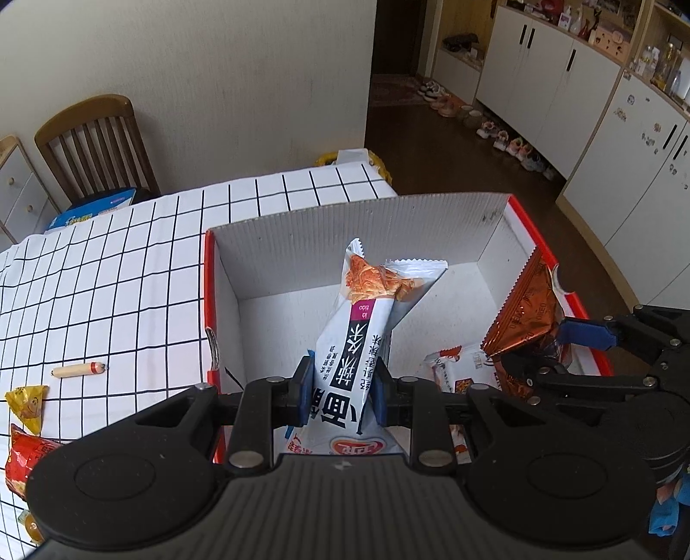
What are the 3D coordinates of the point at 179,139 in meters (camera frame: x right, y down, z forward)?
(-0.565, -0.513, 0.934)

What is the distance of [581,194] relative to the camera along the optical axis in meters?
1.381

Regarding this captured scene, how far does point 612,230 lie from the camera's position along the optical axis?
1.237 meters

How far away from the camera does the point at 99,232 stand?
372 mm

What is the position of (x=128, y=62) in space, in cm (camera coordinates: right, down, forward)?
(-64.6, -68.2, 63.0)

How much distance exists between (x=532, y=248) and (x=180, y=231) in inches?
15.79

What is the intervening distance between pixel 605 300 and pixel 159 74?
2.109 meters

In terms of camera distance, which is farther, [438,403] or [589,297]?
[589,297]

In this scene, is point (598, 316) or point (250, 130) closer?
point (250, 130)

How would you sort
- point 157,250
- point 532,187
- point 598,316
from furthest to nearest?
point 532,187 > point 598,316 > point 157,250

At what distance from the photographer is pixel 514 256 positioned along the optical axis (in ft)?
0.943

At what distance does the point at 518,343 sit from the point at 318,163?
117.8 cm

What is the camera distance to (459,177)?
5.488ft

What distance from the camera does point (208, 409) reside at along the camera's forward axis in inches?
3.17

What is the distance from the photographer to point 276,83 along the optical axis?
897 mm

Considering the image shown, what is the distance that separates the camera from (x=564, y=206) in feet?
5.028

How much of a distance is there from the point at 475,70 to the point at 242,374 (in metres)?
2.530

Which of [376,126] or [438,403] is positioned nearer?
[438,403]

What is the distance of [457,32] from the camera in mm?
1987

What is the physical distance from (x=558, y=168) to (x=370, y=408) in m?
2.024

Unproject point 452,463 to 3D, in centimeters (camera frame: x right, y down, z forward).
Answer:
(2.3, 3.7, 5.8)

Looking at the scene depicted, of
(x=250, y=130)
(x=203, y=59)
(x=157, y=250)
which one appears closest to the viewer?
(x=157, y=250)

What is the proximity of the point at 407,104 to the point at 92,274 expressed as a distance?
2443 millimetres
